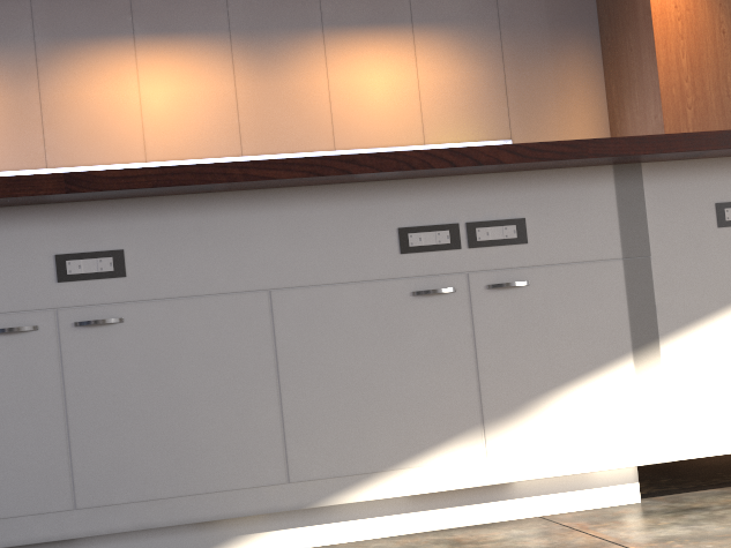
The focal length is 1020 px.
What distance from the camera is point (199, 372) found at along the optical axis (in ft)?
8.14

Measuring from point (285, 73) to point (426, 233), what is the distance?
292 centimetres

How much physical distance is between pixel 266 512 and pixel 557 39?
393 centimetres

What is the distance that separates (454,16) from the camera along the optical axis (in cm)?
558

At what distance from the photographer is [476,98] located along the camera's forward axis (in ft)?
18.3

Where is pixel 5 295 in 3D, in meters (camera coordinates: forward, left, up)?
(2.40, 0.86, -0.05)

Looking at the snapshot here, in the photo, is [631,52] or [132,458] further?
[631,52]

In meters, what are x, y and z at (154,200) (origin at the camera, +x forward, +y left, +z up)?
(2.50, 0.52, 0.18)

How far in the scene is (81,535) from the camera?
2.38 m

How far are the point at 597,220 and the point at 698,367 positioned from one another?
0.48m

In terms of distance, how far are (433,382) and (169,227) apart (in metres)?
0.77

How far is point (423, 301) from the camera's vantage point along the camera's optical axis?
262 cm

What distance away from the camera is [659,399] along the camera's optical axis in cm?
274

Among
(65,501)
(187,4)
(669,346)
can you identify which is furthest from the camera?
(187,4)

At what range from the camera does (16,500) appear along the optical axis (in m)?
2.36

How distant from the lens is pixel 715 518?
8.02ft

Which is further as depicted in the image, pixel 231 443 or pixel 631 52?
pixel 631 52

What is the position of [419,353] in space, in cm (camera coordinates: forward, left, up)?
(261, -14, -20)

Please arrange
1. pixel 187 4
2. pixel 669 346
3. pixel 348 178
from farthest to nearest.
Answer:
pixel 187 4 → pixel 669 346 → pixel 348 178

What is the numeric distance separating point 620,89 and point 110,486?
4.01m

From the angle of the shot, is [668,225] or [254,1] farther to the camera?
[254,1]

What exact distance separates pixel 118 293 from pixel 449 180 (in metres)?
0.89

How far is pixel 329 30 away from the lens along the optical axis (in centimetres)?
542
